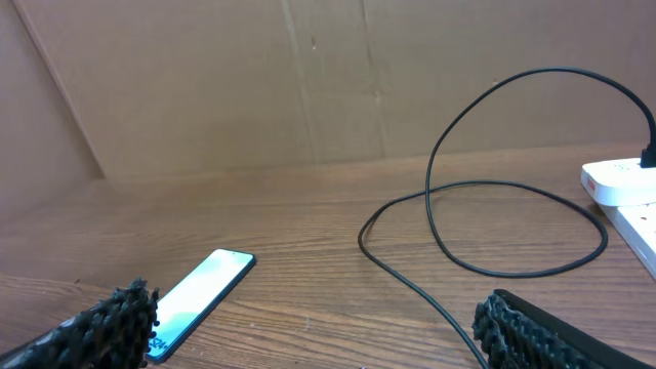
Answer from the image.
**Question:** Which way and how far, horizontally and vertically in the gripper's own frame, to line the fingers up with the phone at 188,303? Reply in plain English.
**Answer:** Move 15.8 centimeters to the left and 21.3 centimeters down.

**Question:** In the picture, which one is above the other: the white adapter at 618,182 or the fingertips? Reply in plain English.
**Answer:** In the picture, the white adapter at 618,182 is above the fingertips.

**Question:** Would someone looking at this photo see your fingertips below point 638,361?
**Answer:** No.

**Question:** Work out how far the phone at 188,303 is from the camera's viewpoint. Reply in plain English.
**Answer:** Looks like 38.0 centimeters.

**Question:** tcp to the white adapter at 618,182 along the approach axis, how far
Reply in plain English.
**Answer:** Approximately 23.5 centimeters.

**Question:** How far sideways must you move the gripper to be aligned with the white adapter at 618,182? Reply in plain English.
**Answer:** 29.7 centimeters to the right or so.

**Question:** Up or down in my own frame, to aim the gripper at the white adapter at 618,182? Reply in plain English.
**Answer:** Go down.

